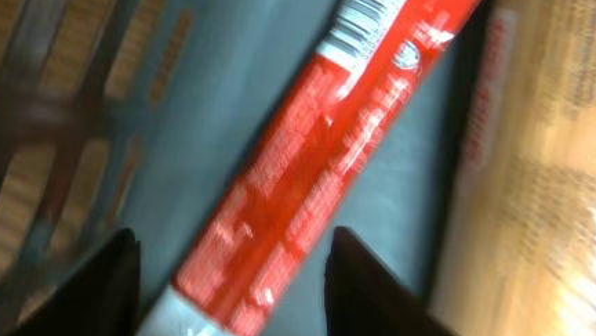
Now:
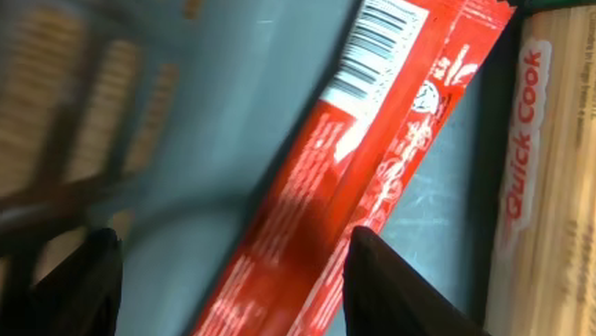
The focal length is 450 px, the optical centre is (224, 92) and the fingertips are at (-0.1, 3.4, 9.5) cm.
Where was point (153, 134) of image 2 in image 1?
[165, 83]
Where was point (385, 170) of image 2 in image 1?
[370, 118]
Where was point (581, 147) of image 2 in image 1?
[533, 99]
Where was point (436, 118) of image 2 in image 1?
[417, 75]
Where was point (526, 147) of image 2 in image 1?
[488, 100]
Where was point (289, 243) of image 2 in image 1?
[281, 178]
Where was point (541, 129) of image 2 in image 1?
[502, 84]
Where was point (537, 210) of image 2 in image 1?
[492, 152]
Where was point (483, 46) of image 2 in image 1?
[459, 14]
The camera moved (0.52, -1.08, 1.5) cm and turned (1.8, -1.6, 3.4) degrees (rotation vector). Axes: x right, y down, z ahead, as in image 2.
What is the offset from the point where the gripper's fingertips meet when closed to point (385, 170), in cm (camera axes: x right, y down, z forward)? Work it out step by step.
In image 1: (370, 118)
Lens distortion: small
With the camera's turn undone = (370, 118) rotated by (-1.8, 1.6, -3.4) degrees = (386, 123)
Disparity in y = 123 − 170 = -47 px
Pixels from centre = 123 − 92 = 31 px
Depth = (focal length × move down − pixels from centre × move ahead) ÷ disparity = (450 × (-1.08) − 31 × 1.5) ÷ (-47) = (-486 − 46.5) ÷ (-47) = -532.5 ÷ (-47) = 11.3 cm
Right of the camera = (x − centre x) × depth ÷ focal length = (385 − 224) × 11.3 ÷ 450 = 4.0 cm
Down from the camera = (y − centre y) × depth ÷ focal length = (170 − 92) × 11.3 ÷ 450 = 2.0 cm
Offset = (right, down, depth) − fingertips = (4.0, 2.0, 11.3) − (-0.1, 3.4, 9.5) = (4.1, -1.4, 1.8) cm
Between the fingers? no
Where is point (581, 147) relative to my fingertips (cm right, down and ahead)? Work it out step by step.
In image 1: (533, 99)
Lens distortion: small
With the camera's turn undone = (533, 99) rotated by (-1.8, 1.6, -3.4) degrees = (552, 94)
Disparity in y = 94 − 147 = -53 px
Pixels from centre = 94 − 92 = 2 px
Depth = (focal length × move down − pixels from centre × move ahead) ÷ disparity = (450 × (-1.08) − 2 × 1.5) ÷ (-53) = (-486 − 3) ÷ (-53) = -489 ÷ (-53) = 9.2 cm
Right of the camera = (x − centre x) × depth ÷ focal length = (581 − 224) × 9.2 ÷ 450 = 7.3 cm
Down from the camera = (y − centre y) × depth ÷ focal length = (147 − 92) × 9.2 ÷ 450 = 1.1 cm
Offset = (right, down, depth) − fingertips = (7.3, 1.1, 9.2) − (-0.1, 3.4, 9.5) = (7.4, -2.3, -0.3) cm
Between the fingers? no
